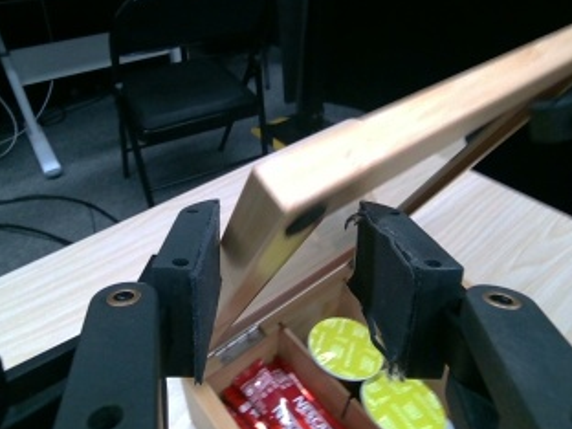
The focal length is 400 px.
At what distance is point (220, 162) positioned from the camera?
5.570ft

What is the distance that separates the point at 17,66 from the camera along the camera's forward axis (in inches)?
61.99

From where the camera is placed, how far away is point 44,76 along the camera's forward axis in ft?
5.457

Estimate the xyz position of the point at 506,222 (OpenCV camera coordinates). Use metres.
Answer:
(0.274, 0.010, 0.515)

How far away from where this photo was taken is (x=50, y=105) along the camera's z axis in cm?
199.4

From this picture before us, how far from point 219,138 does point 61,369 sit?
1.840m

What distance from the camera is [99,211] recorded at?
1.417m

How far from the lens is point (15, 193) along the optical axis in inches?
57.66

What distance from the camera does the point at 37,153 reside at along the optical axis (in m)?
1.627

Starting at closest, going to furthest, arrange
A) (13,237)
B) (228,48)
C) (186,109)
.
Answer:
1. (186,109)
2. (13,237)
3. (228,48)

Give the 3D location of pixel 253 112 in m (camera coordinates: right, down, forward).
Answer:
(-0.103, -0.320, 1.250)

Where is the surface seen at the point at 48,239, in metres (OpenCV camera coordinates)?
(-0.808, 0.084, 1.294)

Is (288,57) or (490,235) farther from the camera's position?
(288,57)

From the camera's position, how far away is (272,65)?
7.986 feet

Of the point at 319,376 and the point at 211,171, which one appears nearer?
the point at 319,376

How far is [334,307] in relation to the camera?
0.343 meters

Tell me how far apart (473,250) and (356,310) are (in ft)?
0.691

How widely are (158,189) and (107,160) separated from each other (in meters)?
0.344

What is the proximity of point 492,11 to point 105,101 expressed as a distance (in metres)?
1.838

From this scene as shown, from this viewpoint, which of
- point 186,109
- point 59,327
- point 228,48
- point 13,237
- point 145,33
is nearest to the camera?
point 59,327

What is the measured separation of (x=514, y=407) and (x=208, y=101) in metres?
1.228

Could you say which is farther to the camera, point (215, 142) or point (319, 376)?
point (215, 142)

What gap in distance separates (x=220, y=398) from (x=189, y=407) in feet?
0.085
